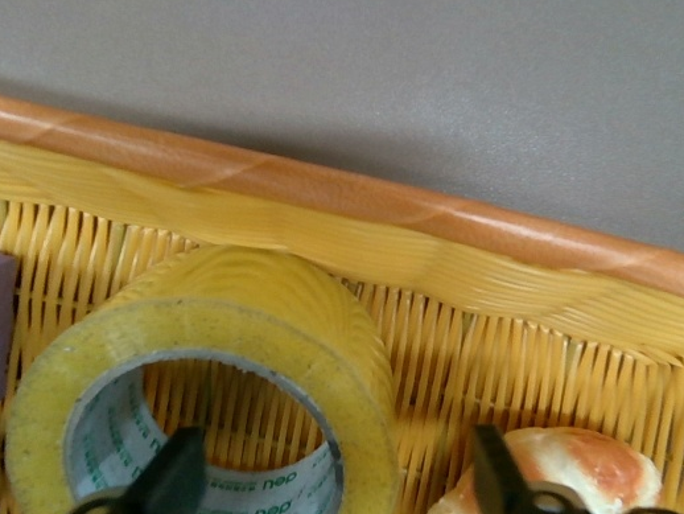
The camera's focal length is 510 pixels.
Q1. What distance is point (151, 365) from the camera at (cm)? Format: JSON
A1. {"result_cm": 20}

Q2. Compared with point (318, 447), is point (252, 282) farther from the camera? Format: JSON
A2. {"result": false}

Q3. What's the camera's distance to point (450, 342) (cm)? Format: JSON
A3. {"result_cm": 19}

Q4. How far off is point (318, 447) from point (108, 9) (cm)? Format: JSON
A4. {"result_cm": 18}

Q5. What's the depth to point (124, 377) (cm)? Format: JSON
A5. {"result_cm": 18}

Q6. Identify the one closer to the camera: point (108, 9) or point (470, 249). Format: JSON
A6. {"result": "point (470, 249)"}

